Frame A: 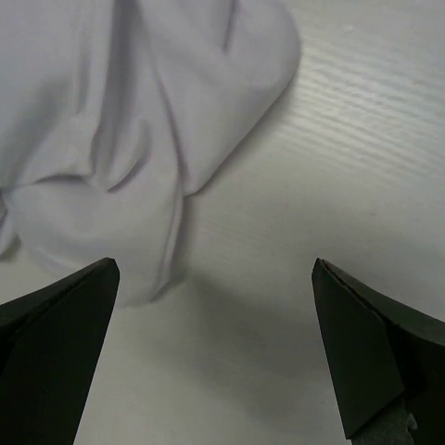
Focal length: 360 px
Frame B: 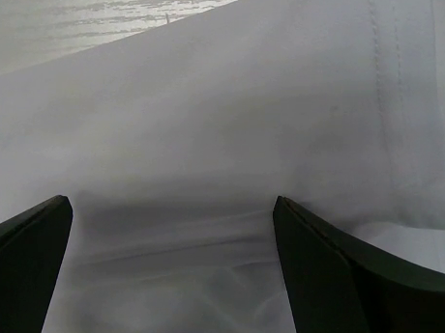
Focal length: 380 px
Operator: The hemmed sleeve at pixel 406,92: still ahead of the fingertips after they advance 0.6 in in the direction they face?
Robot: Yes.
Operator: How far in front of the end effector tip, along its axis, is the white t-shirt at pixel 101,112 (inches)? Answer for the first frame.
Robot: 2.9 in.
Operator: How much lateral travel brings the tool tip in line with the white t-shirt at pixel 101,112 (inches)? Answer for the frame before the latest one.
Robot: Left by 2.2 in.
